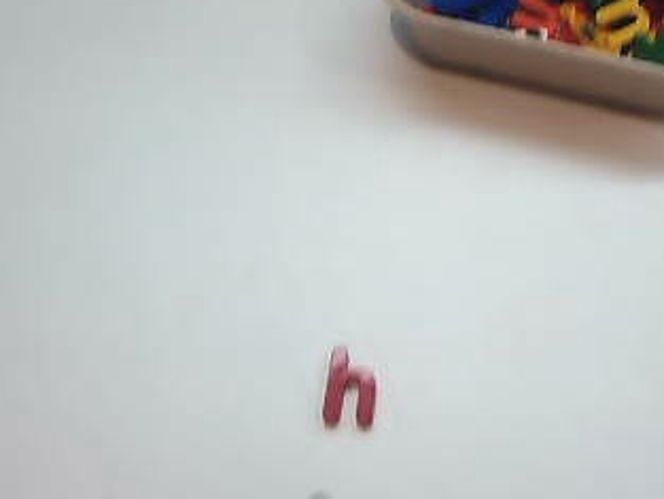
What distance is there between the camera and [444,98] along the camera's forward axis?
0.480 metres

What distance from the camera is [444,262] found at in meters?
0.433

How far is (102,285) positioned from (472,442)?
7.08 inches

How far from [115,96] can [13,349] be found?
0.463 feet

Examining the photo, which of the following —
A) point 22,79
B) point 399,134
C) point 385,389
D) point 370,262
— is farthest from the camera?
point 22,79

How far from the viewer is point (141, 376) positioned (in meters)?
0.424

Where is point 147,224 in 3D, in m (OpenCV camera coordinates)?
(-0.086, -0.012, 0.463)

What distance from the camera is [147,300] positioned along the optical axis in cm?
44.2

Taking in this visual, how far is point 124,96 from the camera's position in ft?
1.656

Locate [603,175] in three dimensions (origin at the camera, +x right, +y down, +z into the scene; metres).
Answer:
(0.128, -0.035, 0.446)

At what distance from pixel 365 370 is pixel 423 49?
174 mm

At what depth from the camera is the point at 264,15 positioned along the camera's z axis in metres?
0.522

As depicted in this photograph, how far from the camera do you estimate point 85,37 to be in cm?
52.9

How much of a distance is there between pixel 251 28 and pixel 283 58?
0.095 ft

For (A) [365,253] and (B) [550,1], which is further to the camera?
(B) [550,1]

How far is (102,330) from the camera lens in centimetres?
43.7

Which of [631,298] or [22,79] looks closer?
[631,298]

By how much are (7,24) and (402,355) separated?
29.5 cm

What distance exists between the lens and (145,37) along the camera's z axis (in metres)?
0.524

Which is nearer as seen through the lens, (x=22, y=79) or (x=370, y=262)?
(x=370, y=262)

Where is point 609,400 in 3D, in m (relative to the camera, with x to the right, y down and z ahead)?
(0.113, 0.062, 0.392)

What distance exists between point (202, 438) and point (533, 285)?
154mm

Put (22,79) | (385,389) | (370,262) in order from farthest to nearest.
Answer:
(22,79)
(370,262)
(385,389)
